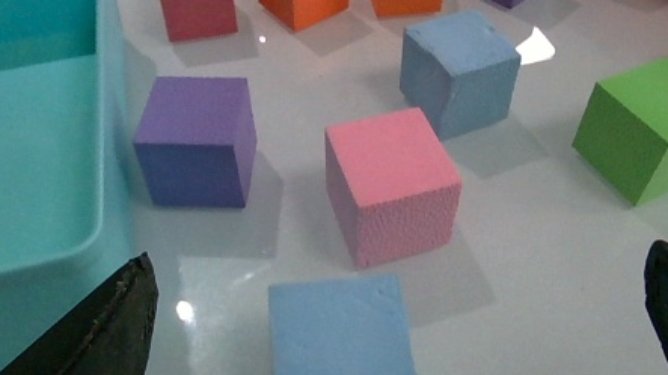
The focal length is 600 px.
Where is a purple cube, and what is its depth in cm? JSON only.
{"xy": [196, 142], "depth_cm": 33.9}
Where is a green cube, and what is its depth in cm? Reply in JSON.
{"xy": [652, 131], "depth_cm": 34.5}
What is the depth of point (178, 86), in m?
0.373
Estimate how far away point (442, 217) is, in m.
0.334
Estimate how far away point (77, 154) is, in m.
0.417
